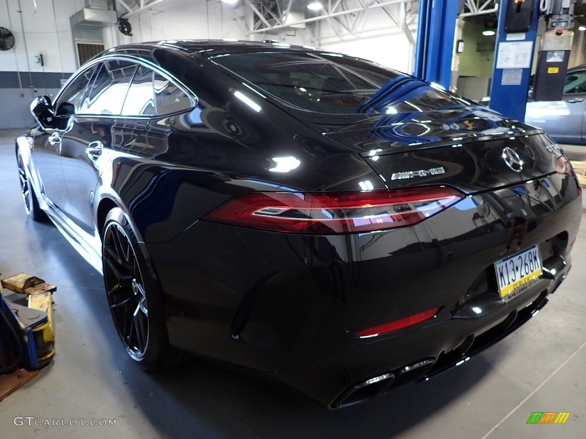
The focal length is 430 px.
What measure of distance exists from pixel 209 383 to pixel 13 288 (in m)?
1.29

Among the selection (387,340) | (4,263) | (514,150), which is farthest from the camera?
(4,263)

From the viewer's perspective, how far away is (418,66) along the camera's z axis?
15.3 ft

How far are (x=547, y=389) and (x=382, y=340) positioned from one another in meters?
0.93

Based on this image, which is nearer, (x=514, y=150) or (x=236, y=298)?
(x=236, y=298)

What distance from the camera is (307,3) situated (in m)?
15.7

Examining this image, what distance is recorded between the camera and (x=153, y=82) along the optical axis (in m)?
1.69

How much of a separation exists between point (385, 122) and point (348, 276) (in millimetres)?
550

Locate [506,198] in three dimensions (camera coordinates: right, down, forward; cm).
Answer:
(60, -6, 121)

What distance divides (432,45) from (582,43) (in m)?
16.2

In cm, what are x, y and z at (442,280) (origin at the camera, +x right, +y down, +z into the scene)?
(38, 16, 110)

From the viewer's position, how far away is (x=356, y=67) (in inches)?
76.7

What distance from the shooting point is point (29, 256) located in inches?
112

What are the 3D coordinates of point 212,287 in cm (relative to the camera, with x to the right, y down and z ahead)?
(-22, 19, 118)

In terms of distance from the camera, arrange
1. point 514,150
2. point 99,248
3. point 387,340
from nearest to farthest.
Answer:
1. point 387,340
2. point 514,150
3. point 99,248

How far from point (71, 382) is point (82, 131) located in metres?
1.15

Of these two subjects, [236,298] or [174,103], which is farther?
[174,103]

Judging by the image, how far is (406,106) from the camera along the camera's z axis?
153 cm

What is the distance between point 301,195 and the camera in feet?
3.39

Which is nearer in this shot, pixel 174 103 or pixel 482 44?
pixel 174 103

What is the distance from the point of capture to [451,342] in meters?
1.19

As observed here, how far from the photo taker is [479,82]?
697 inches

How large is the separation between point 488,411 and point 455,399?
107mm
